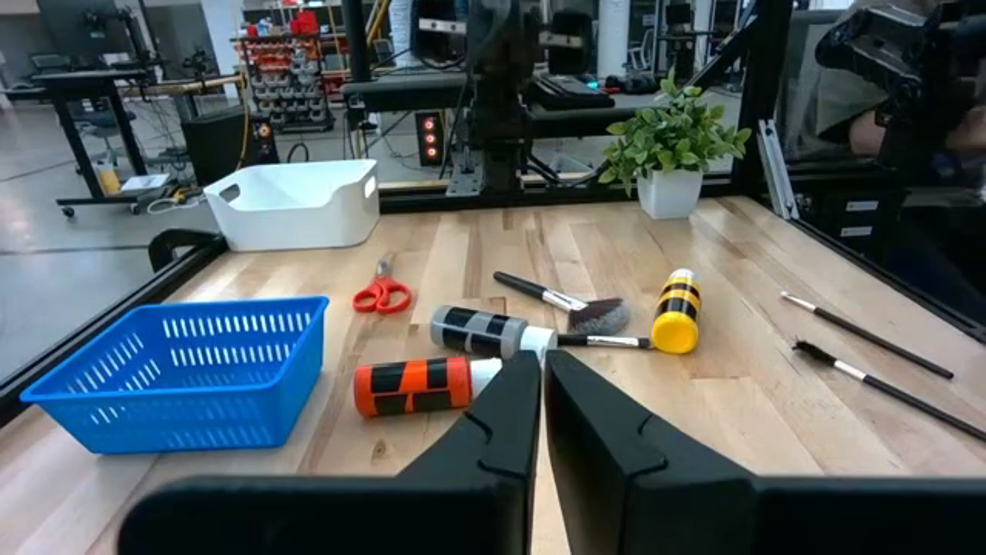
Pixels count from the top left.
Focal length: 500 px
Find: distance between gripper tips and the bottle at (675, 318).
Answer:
~29.6 cm
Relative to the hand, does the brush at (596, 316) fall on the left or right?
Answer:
Right
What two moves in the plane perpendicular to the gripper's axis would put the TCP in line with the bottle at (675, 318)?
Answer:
Right by 12.4 cm, then down by 9.9 cm
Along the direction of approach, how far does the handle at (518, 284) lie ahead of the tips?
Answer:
~36.9 cm
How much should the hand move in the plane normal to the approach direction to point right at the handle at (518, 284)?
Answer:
Right by 0.9 cm, then down by 11.6 cm
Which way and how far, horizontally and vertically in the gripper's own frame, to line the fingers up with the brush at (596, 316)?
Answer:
Right by 7.2 cm, then down by 11.4 cm
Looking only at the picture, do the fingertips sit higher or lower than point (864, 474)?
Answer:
Higher
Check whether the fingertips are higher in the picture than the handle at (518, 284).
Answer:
No
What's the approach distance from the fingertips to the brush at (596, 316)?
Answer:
~28.6 cm
